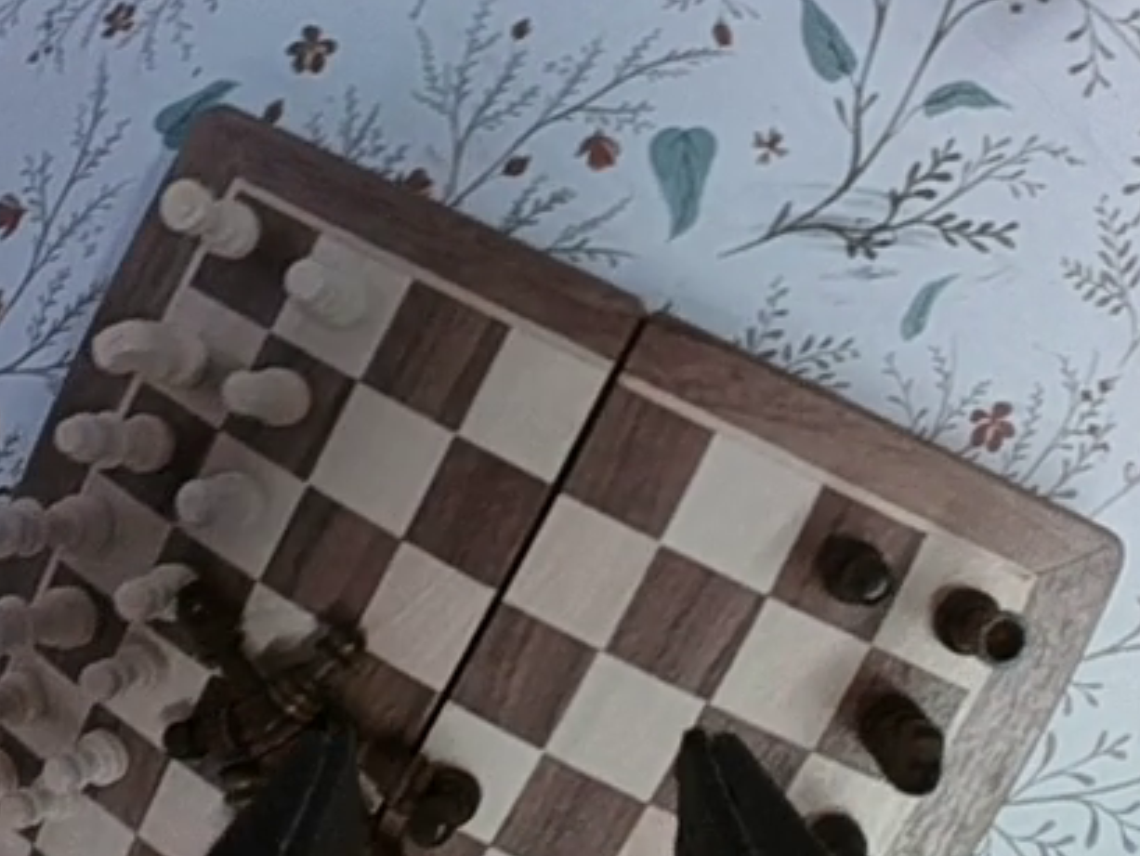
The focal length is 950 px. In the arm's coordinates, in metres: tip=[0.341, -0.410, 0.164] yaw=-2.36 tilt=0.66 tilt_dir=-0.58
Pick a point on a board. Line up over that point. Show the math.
Board: pixel (664, 612)
Spot straight below the gripper: (607, 611)
Offset right in the image ≈ 0.013 m
Offset up in the image ≈ -0.001 m
Image right, in the arm's axes = (cos(yaw), sin(yaw)) = (cos(-2.36), sin(-2.36)) = (-0.710, -0.704)
Image up, in the arm's axes = (-sin(yaw), cos(yaw)) = (0.704, -0.710)
Move = offset right * image right + offset up * image up = 0.013 * (-0.710, -0.704) + (-0.001) * (0.704, -0.710) = (-0.010, -0.008) m
Goal = tip + move = (0.341, -0.410) + (-0.010, -0.008) = (0.331, -0.418) m
Distance to move = sqrt((-0.010)^2 + (-0.008)^2) = 0.013 m
Lined up before moving (within 0.02 m)? 0.013 < 0.02, so yes
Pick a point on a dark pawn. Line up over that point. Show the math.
Dark pawn: pixel (898, 731)
Spot straight below the gripper: (607, 611)
Offset right in the image ≈ 0.067 m
Offset up in the image ≈ -0.027 m
Image right, in the arm's axes = (cos(yaw), sin(yaw)) = (cos(-2.36), sin(-2.36)) = (-0.710, -0.704)
Image up, in the arm's axes = (-sin(yaw), cos(yaw)) = (0.704, -0.710)
Move = offset right * image right + offset up * image up = 0.067 * (-0.710, -0.704) + (-0.027) * (0.704, -0.710) = (-0.067, -0.028) m
Goal = tip + move = (0.341, -0.410) + (-0.067, -0.028) = (0.274, -0.438) m
Distance to move = sqrt((-0.067)^2 + (-0.028)^2) = 0.073 m
Lined up before moving (within 0.02 m)? 0.073 >= 0.02, so no
